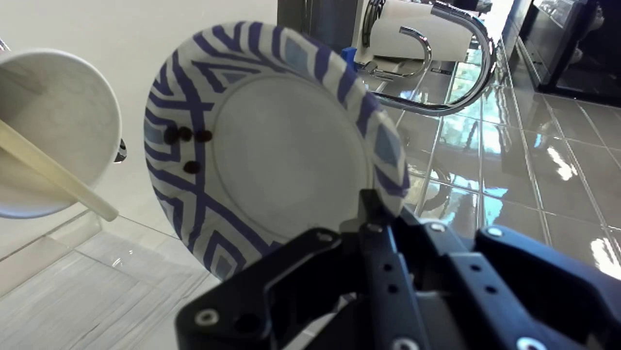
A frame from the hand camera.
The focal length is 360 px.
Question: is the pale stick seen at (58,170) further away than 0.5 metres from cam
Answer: No

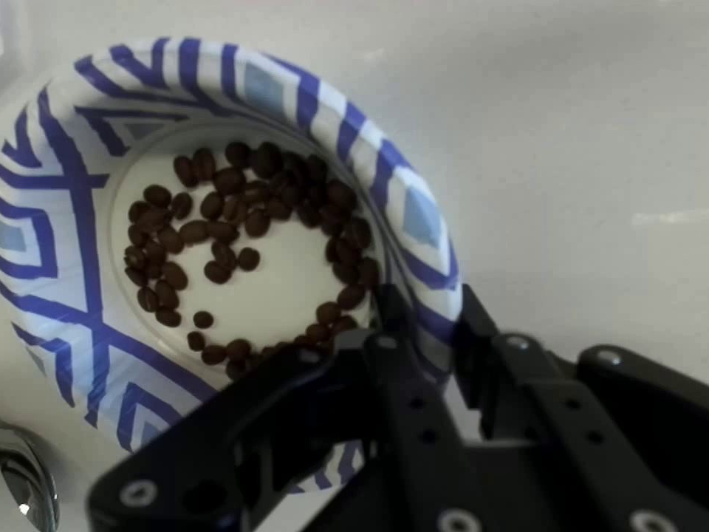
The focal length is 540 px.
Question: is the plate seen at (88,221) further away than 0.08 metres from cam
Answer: Yes

